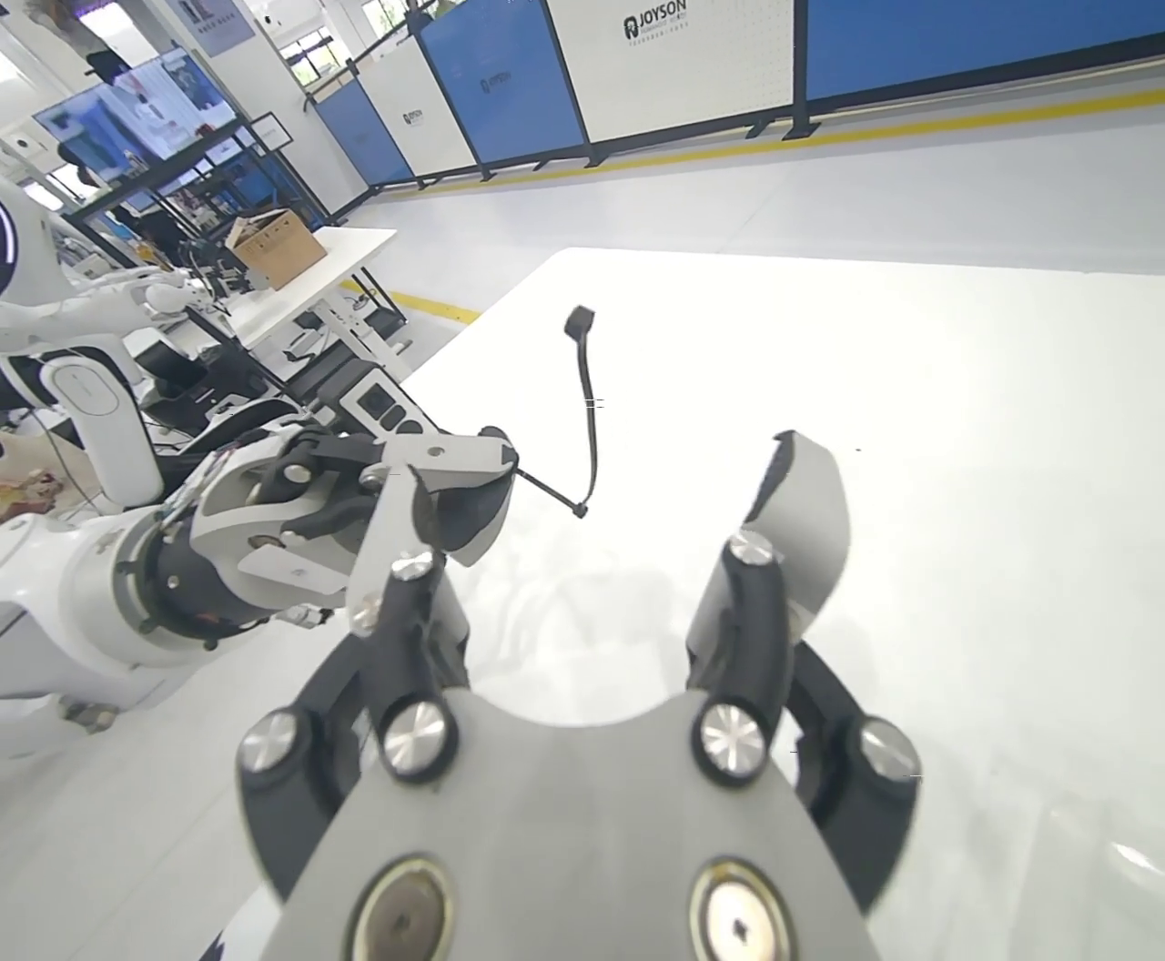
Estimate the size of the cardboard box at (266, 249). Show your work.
True size ~ 22.4 cm
Endpoints: (247, 265), (301, 221)
Apparent size = sqrt((301 - 247)**2 + (265 - 221)**2) = 70 px
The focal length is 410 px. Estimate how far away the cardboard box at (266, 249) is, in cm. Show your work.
Depth = focal length * true size / apparent size = 410 * 22.4 / 70 = 131.2 cm
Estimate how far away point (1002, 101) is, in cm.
156.2
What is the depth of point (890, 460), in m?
0.279
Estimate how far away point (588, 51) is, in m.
2.260
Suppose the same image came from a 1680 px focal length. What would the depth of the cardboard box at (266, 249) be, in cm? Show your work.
Depth = focal length * true size / apparent size = 1680 * 22.4 / 70 = 537.6 cm
